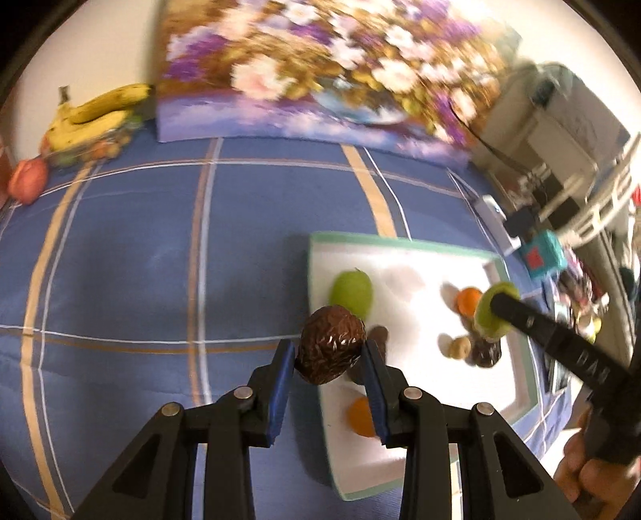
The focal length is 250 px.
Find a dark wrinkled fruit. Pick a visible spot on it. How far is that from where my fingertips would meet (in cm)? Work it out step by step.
Where the fingertips would meet: pixel (323, 345), depth ≈ 13.1 cm
Dark wrinkled fruit: pixel (332, 338), depth ≈ 11.3 cm
Forward = object depth - fingertip depth = 11.3 - 13.1 = -1.8 cm
Right of the fingertips ≈ 0.4 cm
Down from the fingertips ≈ -0.8 cm
Straight-line distance = √(forward² + right² + down²) = √((-1.8)² + 0.4² + (-0.8)²) = 2.0 cm
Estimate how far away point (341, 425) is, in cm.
17.7
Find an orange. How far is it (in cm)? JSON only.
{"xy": [359, 416], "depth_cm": 16.3}
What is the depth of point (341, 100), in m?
0.294
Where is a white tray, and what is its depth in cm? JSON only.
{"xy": [421, 324], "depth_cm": 24.2}
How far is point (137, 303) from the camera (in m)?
0.174
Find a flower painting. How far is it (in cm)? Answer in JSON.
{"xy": [404, 76], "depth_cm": 26.9}
